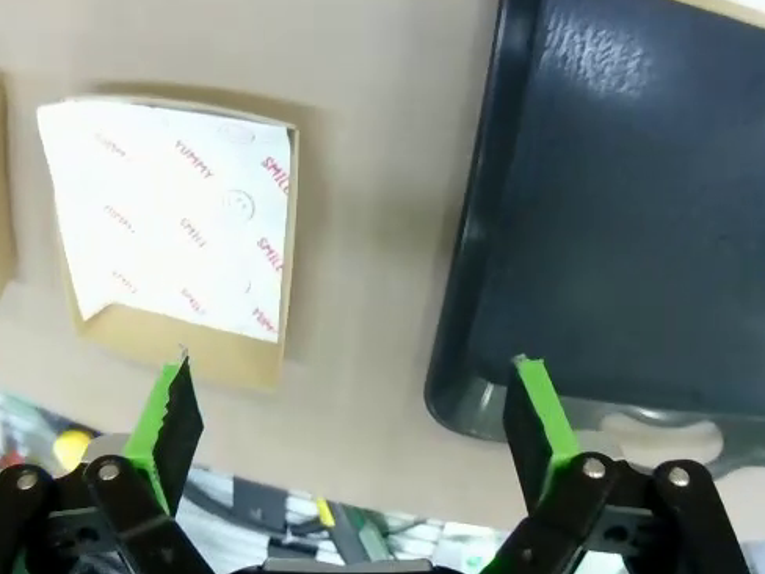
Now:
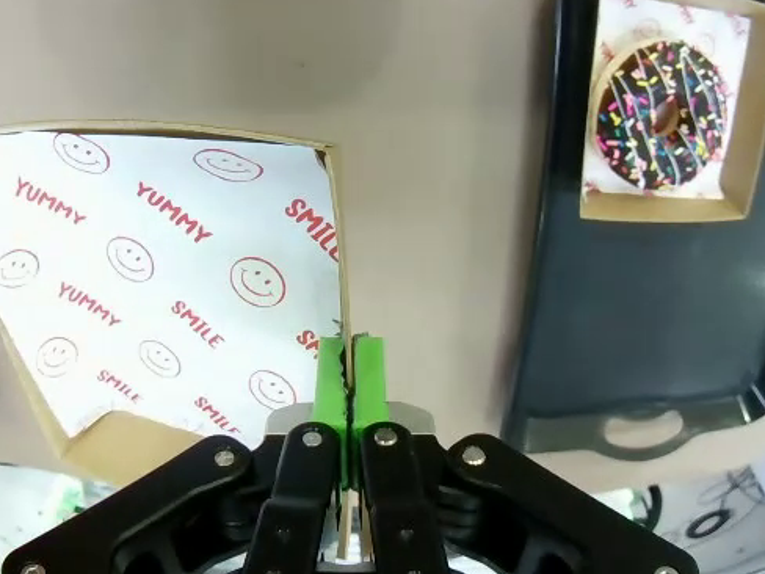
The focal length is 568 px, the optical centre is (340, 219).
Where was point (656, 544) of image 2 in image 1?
on the gripper
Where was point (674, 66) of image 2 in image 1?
out of view
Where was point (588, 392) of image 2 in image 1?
[582, 357]
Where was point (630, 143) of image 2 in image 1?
out of view
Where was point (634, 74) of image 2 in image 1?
out of view
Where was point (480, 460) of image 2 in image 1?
on the gripper
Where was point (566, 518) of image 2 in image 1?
on the gripper
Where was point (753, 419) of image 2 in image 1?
out of view
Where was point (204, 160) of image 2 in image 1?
moved
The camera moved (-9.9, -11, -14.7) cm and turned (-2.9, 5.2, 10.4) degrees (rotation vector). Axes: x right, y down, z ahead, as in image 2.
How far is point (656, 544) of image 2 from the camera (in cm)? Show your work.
In image 1: it moves with the camera, so can't triangulate
Estimated depth ≈ 6.8 cm
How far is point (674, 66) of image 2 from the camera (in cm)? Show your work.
In image 1: out of view, so can't triangulate
Estimated depth ≈ 28.1 cm
